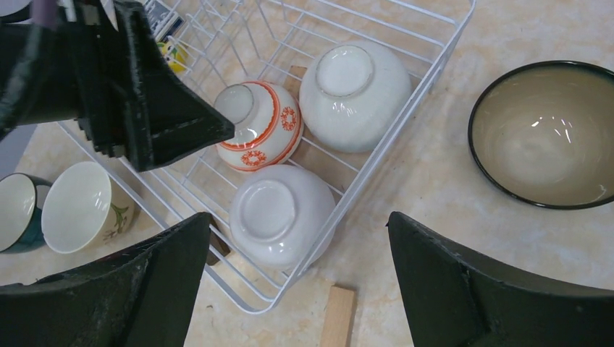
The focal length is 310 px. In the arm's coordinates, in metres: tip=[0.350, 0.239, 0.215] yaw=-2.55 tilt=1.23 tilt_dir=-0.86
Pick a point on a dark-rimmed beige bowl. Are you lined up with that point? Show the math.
Dark-rimmed beige bowl: pixel (542, 113)
Going straight down, the gripper lands at: (362, 256)
Gap right in the image ≈ 0.177 m
Gap up in the image ≈ 0.118 m
Image right, in the arm's axes = (cos(yaw), sin(yaw)) = (cos(-2.55), sin(-2.55)) = (-0.830, -0.558)
Image up, in the arm's axes = (-sin(yaw), cos(yaw)) = (0.558, -0.830)
Move = gap right × image right + gap up × image up = 0.177 × (-0.830, -0.558) + 0.118 × (0.558, -0.830) = (-0.081, -0.197) m
New position = tip + move = (0.350, 0.239) + (-0.081, -0.197) = (0.269, 0.042) m
Distance to move = √((-0.081)² + (-0.197)²) = 0.213 m
Lined up (within 0.02 m)? 0.213 ≥ 0.02, so no
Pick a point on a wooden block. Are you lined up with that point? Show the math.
Wooden block: pixel (342, 296)
Going straight down, the gripper lands at: (362, 256)
Gap right in the image ≈ -0.020 m
Gap up in the image ≈ -0.041 m
Image right, in the arm's axes = (cos(yaw), sin(yaw)) = (cos(-2.55), sin(-2.55)) = (-0.830, -0.558)
Image up, in the arm's axes = (-sin(yaw), cos(yaw)) = (0.558, -0.830)
Move = gap right × image right + gap up × image up = -0.020 × (-0.830, -0.558) + (-0.041) × (0.558, -0.830) = (-0.006, 0.045) m
New position = tip + move = (0.350, 0.239) + (-0.006, 0.045) = (0.344, 0.284) m
Distance to move = √((-0.006)² + 0.045²) = 0.045 m
Lined up (within 0.02 m)? 0.045 ≥ 0.02, so no
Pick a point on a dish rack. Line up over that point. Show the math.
Dish rack: pixel (246, 39)
Going straight down, the gripper lands at: (362, 256)
Gap right in the image ≈ -0.149 m
Gap up in the image ≈ 0.310 m
Image right, in the arm's axes = (cos(yaw), sin(yaw)) = (cos(-2.55), sin(-2.55)) = (-0.830, -0.558)
Image up, in the arm's axes = (-sin(yaw), cos(yaw)) = (0.558, -0.830)
Move = gap right × image right + gap up × image up = -0.149 × (-0.830, -0.558) + 0.310 × (0.558, -0.830) = (0.297, -0.174) m
New position = tip + move = (0.350, 0.239) + (0.297, -0.174) = (0.647, 0.065) m
Distance to move = √(0.297² + (-0.174)²) = 0.344 m
Lined up to begin with (within 0.02 m)? 0.344 ≥ 0.02, so no
